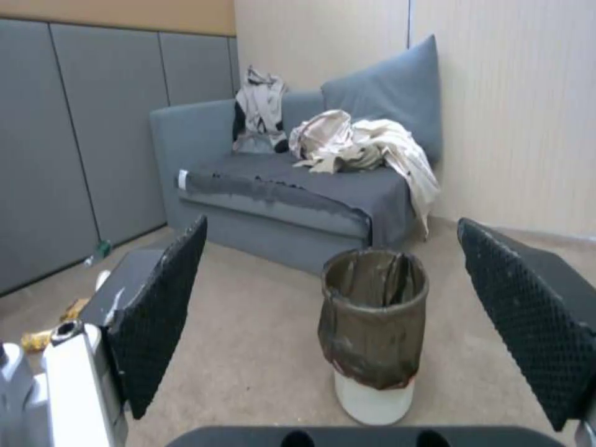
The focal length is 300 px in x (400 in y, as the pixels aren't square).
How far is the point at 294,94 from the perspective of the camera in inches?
74.74

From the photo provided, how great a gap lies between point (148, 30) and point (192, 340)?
1.53 m

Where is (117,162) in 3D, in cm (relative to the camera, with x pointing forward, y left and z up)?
(179.6, 107.5, 29.9)

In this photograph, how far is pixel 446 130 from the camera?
1.60m

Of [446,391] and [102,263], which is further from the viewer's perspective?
[102,263]

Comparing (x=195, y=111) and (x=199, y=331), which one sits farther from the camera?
(x=195, y=111)

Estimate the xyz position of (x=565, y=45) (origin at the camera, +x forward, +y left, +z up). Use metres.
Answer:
(1.267, -1.100, 0.577)

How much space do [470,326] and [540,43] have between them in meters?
1.01

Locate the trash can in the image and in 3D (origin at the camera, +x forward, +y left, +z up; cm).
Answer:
[372,333], at (63.8, -15.2, -16.0)

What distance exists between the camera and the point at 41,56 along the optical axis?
4.812ft

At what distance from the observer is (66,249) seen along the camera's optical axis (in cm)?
164.9

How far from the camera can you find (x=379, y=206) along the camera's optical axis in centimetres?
112.7

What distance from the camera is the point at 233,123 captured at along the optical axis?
213.6 centimetres

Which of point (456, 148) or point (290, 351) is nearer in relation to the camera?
point (290, 351)

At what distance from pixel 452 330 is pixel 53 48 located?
2.00 m

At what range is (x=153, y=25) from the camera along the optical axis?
186.1 centimetres

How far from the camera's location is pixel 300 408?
79.3 centimetres

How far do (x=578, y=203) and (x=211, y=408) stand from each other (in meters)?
1.64
